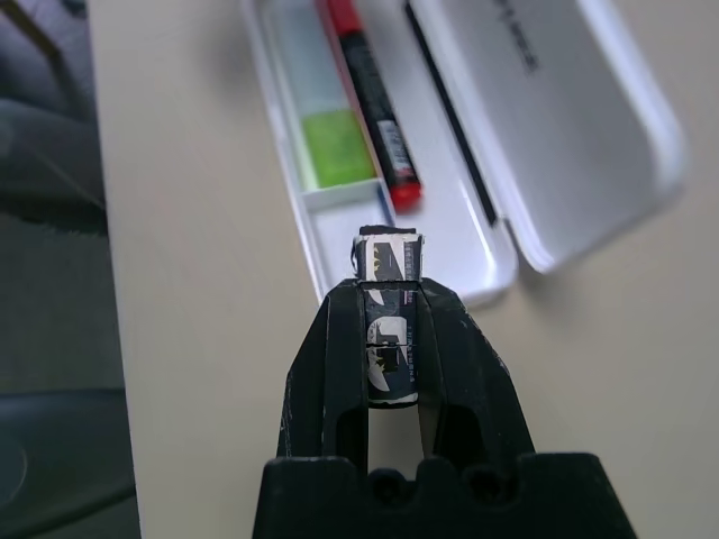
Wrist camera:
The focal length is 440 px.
Subtracting the depth of pixel column 214, row 385 from that of pixel column 267, row 162 gives 4 cm.
Comparing pixel column 199, row 194 with pixel column 267, row 425, the nearer to the camera is pixel column 267, row 425.
From the camera's viewpoint, the closer of pixel column 580, row 418 and pixel column 247, row 122 is pixel column 580, row 418.
